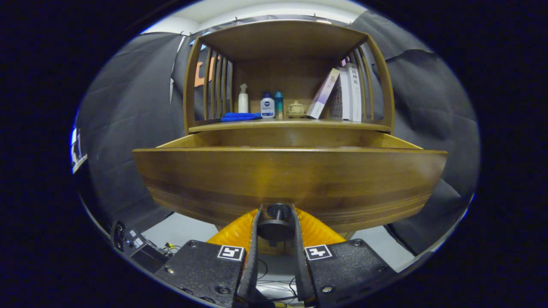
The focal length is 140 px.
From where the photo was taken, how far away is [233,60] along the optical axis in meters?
0.467

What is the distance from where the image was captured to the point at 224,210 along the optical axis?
155 millimetres

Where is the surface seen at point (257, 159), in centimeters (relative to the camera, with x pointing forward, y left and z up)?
(13.1, 1.9, -0.3)

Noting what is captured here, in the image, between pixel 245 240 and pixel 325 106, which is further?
pixel 325 106

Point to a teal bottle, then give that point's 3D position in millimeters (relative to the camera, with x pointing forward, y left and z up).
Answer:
[278, 104], at (548, -4, 256)

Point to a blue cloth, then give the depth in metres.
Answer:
[238,116], 0.467 metres

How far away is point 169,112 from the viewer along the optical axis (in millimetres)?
789

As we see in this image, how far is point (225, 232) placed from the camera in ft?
0.287

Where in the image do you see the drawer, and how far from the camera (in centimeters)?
(291, 179), 13.5 centimeters

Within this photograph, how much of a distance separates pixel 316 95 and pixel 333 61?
0.921 feet

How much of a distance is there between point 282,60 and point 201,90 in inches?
26.14

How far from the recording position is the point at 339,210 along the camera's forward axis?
0.144 meters

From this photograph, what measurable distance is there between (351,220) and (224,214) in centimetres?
17.3

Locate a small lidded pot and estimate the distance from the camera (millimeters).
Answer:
[296, 108], 505 millimeters

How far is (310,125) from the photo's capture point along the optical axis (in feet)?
0.907

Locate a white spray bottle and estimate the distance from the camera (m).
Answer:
(243, 99), 0.539 m

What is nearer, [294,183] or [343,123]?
[294,183]

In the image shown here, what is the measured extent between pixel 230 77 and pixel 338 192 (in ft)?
2.194

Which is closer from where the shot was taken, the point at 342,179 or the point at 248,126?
the point at 342,179

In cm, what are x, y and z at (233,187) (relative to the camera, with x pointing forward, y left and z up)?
(14.3, 4.9, -3.9)

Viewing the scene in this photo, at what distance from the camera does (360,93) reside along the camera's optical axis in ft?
1.233

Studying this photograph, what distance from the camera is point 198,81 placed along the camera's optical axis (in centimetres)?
73.5
